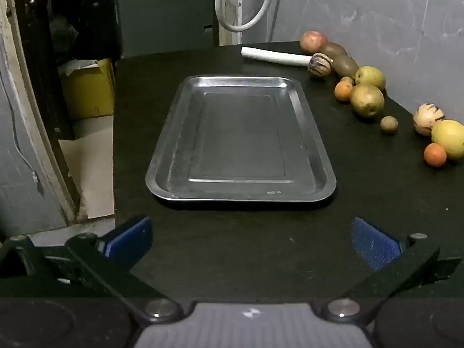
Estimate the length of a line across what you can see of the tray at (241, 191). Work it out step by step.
Real size ~ 21.3 cm
Edges: (158, 138), (321, 139)
Apparent size = sqrt((321 - 158)**2 + (139 - 138)**2) = 163 px
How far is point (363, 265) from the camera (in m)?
0.262
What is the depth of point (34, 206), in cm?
102.6
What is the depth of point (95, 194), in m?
1.299
